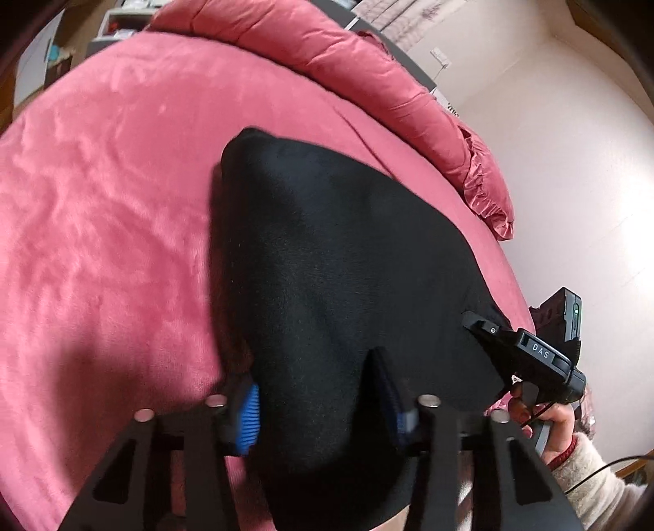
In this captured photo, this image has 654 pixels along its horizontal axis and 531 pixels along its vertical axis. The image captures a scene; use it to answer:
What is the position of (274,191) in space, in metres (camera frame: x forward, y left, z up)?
(0.128, 0.025, 0.050)

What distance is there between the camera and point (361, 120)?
1.570ft

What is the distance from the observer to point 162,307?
0.11m

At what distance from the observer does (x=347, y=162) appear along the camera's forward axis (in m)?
0.17

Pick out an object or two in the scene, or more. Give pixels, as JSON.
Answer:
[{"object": "pale wall", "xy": [572, 163]}, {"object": "rolled pink duvet", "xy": [334, 52]}, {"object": "pink bed", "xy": [101, 212]}]

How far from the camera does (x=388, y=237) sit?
0.536 feet

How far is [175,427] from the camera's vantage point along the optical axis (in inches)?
2.37

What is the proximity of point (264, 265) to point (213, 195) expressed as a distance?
9.0 cm

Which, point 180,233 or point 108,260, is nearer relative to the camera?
point 108,260

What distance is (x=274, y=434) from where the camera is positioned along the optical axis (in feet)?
0.29

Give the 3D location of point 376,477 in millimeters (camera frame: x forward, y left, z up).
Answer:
(85, -24, -85)

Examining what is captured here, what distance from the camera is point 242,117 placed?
219mm

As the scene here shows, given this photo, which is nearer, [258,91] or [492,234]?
[258,91]

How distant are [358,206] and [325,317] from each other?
84 mm

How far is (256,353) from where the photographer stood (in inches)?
3.98

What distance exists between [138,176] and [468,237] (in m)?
0.67

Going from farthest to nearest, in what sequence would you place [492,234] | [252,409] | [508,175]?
1. [508,175]
2. [492,234]
3. [252,409]

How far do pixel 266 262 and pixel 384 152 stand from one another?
1.385 ft
